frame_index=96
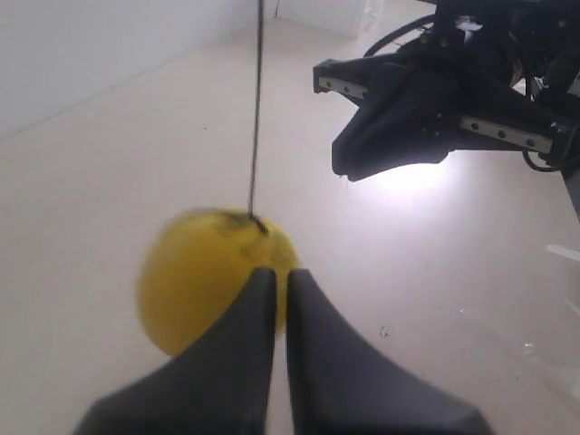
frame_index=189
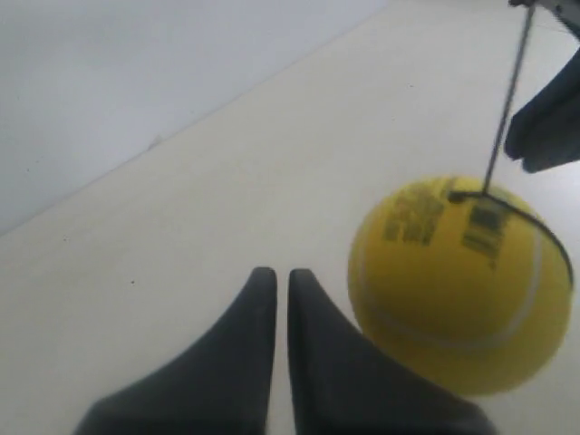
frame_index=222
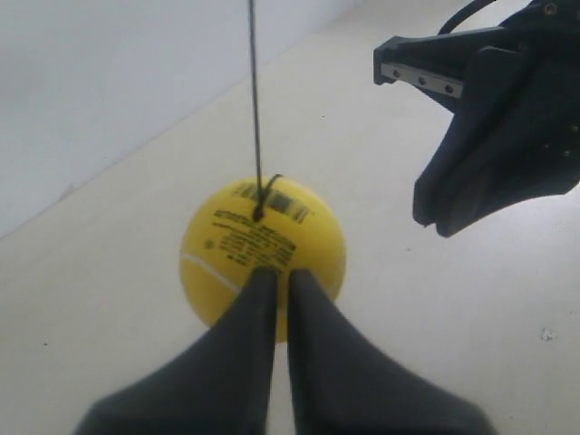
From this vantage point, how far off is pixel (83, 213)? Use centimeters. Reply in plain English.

The depth is 46.2 centimeters.

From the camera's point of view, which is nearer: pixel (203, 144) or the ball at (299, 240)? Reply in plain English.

The ball at (299, 240) sits closer.

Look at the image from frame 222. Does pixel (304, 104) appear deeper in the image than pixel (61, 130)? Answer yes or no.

Yes.

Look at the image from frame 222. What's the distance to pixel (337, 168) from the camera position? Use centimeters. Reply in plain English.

Around 51.1 centimeters.

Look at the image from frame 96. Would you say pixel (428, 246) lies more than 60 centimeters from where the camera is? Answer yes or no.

No.

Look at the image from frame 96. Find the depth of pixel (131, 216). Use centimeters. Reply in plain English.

44.7 centimeters from the camera.

